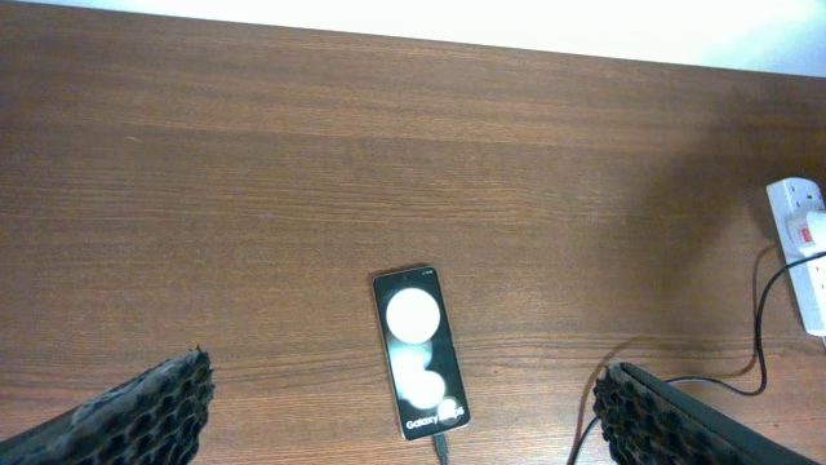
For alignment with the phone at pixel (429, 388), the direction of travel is right.
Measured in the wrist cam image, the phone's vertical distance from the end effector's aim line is 256 mm down.
